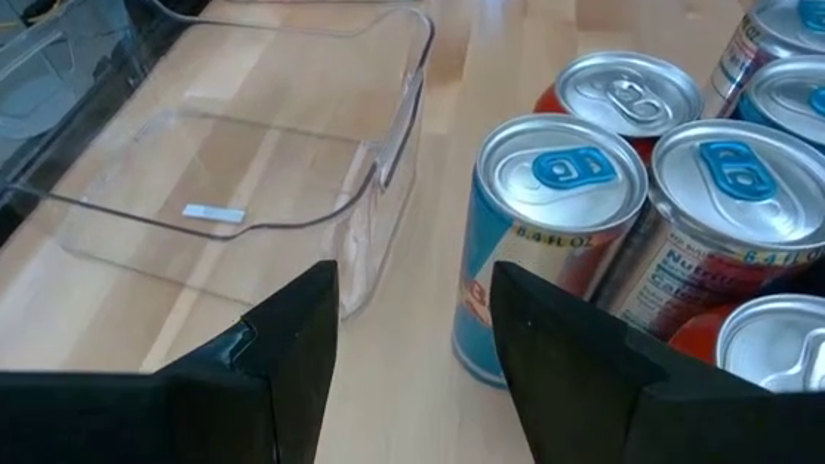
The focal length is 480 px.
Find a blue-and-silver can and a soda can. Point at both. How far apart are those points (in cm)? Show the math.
Blue-and-silver can: pixel (782, 101), depth ≈ 16.1 cm
Soda can: pixel (557, 180), depth ≈ 14.7 cm
Gap across the image ≈ 8.7 cm
Depth gap = 16.1 - 14.7 = 1.4 cm
Straight-line distance = sqrt(gap across the image^2 + depth gap^2) = sqrt(8.7^2 + 1.4^2) = 8.8 cm
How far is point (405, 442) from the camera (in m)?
0.23
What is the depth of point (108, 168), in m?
0.36
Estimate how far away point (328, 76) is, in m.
0.41
